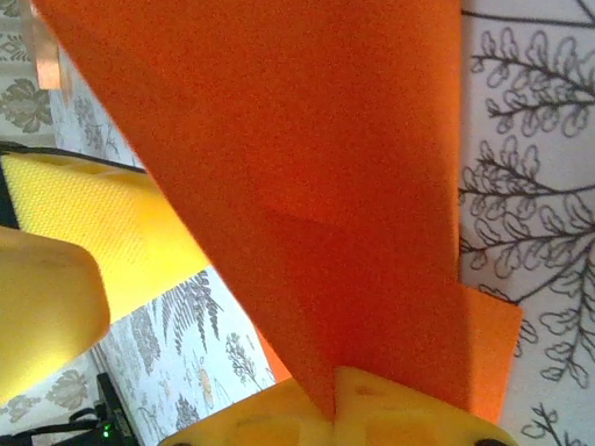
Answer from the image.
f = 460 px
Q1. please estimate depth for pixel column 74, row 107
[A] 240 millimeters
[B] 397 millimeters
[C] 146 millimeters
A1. B

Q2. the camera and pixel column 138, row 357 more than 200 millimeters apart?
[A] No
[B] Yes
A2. B

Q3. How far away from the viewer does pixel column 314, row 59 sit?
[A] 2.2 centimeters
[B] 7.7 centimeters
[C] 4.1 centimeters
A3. B

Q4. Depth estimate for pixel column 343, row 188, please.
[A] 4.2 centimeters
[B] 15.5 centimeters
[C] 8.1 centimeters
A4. C

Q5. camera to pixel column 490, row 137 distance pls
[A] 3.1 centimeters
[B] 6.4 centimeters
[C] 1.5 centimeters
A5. B

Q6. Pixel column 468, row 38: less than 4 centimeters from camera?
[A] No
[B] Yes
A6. A

